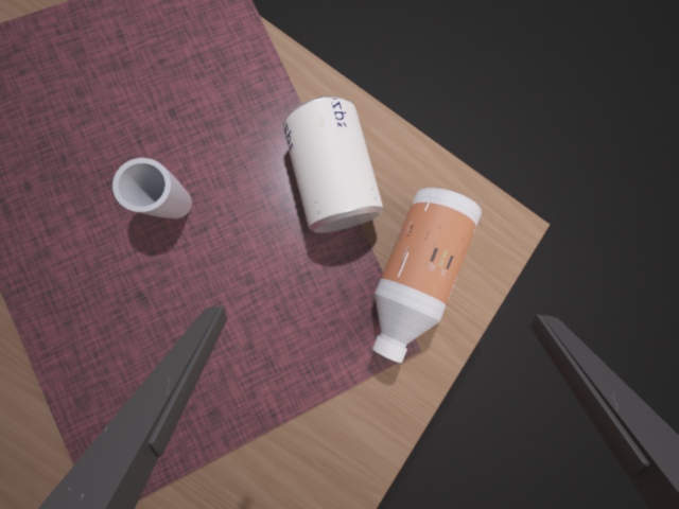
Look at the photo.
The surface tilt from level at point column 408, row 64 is 0°.
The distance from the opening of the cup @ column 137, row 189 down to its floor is 6cm.
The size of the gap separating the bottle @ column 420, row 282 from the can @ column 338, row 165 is 3cm.
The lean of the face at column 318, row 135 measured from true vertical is 75°.
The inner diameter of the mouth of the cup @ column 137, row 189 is 4cm.
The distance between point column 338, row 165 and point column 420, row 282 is 12cm.
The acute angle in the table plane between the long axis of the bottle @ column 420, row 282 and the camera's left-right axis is 66°.
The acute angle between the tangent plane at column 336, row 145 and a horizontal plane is 5°.
